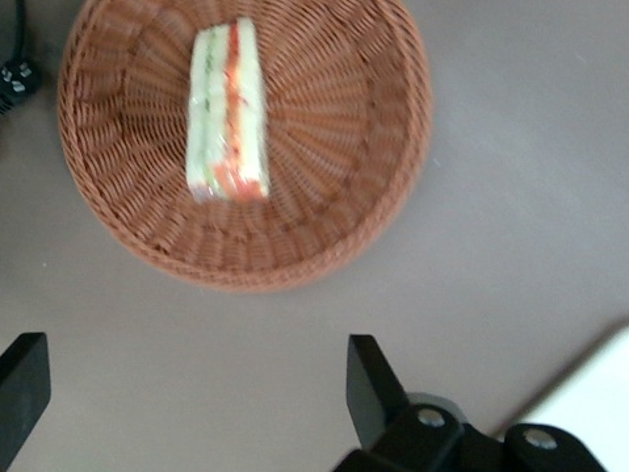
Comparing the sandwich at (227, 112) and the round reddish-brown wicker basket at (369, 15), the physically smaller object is the sandwich.
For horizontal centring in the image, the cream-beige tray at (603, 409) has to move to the left.
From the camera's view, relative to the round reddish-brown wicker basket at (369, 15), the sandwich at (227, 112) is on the left.
